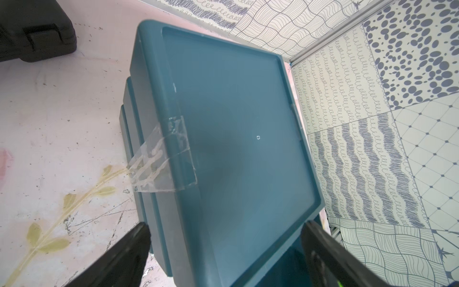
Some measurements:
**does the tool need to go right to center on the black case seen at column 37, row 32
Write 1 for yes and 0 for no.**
0

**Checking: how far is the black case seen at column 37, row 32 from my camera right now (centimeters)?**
~20.9 centimetres

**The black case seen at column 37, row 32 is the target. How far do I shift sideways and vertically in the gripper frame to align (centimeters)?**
left by 24.6 centimetres and up by 11.0 centimetres

